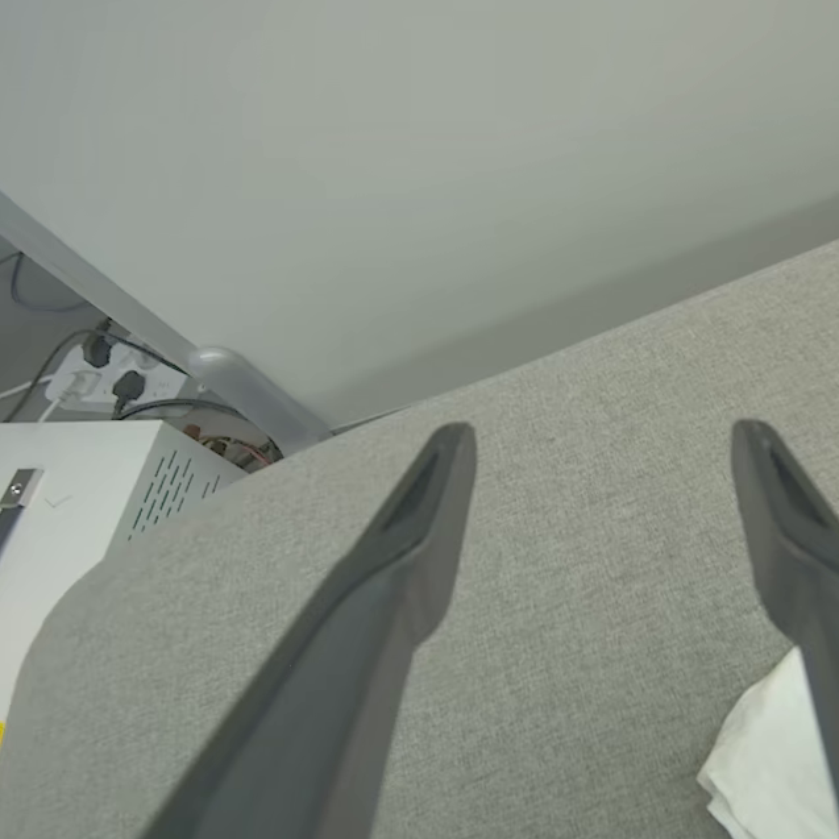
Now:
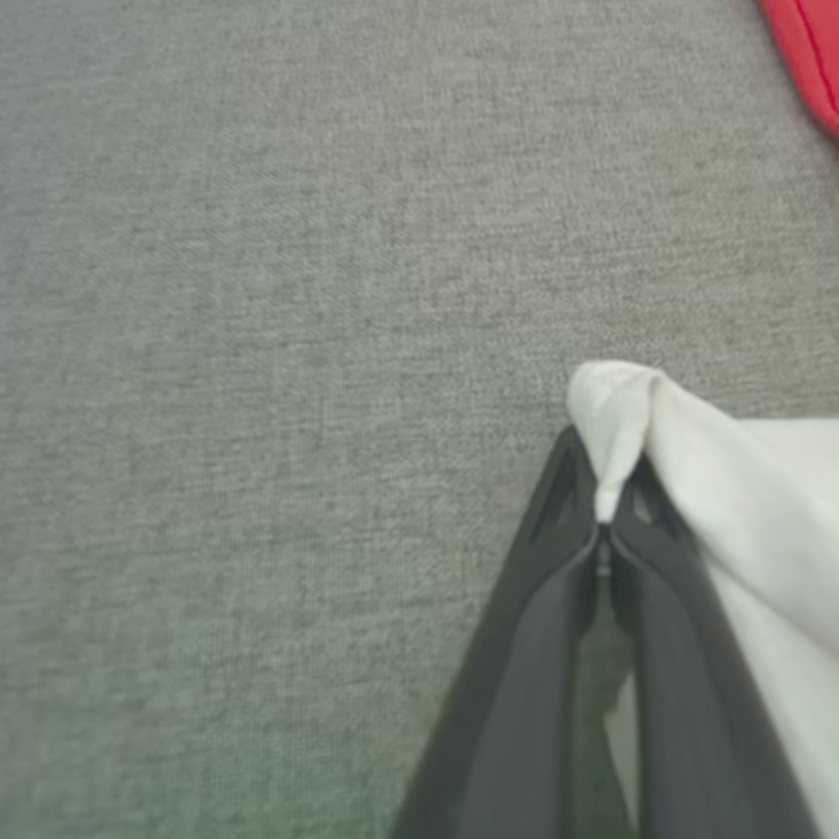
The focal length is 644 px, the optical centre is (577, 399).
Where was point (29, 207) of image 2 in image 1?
out of view
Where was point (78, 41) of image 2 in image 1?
out of view
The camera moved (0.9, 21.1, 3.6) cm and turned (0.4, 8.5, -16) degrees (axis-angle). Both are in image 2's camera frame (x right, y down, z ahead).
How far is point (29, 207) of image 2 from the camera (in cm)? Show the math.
Same point in image 1: out of view, so can't triangulate
Depth by eye: about 11.0 cm
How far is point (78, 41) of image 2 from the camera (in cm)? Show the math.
Same point in image 1: out of view, so can't triangulate
Depth by eye: about 13.4 cm
